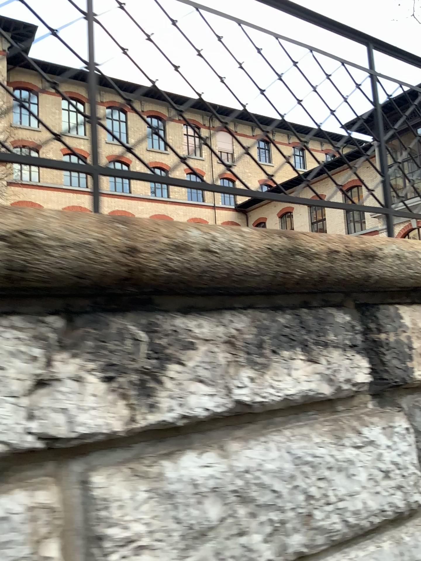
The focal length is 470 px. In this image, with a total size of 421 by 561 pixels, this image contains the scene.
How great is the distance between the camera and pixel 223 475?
1318mm

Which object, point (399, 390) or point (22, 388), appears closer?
point (22, 388)

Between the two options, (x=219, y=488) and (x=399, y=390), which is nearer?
(x=219, y=488)

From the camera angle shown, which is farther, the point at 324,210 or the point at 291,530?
the point at 324,210

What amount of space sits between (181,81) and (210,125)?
0.17 m

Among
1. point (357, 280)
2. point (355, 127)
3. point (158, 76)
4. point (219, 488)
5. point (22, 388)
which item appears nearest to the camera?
point (22, 388)

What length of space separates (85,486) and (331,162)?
1.49 meters

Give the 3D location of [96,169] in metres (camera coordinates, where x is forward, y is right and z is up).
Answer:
(1.37, -0.33, 0.31)

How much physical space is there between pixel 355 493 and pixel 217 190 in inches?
44.0

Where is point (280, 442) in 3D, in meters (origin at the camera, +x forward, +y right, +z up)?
(1.47, 0.22, -0.53)

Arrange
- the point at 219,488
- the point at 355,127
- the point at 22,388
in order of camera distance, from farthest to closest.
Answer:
the point at 355,127 → the point at 219,488 → the point at 22,388

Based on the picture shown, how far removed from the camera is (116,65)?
1460 mm

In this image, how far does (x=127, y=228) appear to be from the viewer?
119 centimetres

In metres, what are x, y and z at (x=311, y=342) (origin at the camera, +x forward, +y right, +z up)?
(1.60, 0.35, -0.23)

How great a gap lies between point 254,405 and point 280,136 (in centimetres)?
102

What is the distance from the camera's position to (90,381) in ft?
3.83

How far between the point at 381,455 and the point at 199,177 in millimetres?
1163

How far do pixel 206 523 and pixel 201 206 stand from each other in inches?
36.7

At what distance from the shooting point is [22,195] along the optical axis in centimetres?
122

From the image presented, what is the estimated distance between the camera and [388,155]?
211 centimetres

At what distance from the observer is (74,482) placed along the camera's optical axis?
1169mm

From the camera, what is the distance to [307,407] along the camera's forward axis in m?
1.65

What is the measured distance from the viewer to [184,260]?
49.7 inches
